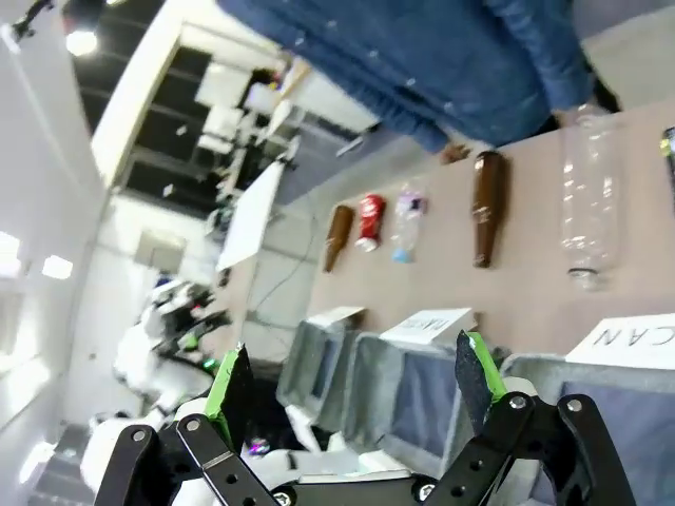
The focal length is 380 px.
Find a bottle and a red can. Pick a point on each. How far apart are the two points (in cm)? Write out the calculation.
Bottle: pixel (592, 173), depth ≈ 39.8 cm
Red can: pixel (371, 208), depth ≈ 82.6 cm
Difference across the image ≈ 24.1 cm
Depth difference = 82.6 - 39.8 = 42.8 cm
Straight-line distance = √(difference across the image² + depth difference²) = √(24.1² + 42.8²) = 49.1 cm
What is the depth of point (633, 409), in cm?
29.2
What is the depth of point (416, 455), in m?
0.559
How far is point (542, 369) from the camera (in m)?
0.383
